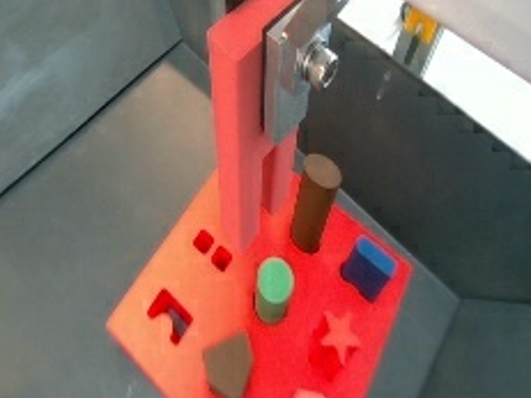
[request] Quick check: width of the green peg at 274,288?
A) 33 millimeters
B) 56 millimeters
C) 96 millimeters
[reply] A) 33 millimeters
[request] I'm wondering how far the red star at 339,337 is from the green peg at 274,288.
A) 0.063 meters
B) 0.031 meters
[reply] A) 0.063 meters
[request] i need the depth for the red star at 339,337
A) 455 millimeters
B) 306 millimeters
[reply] B) 306 millimeters
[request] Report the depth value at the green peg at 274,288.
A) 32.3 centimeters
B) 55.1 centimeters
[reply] A) 32.3 centimeters
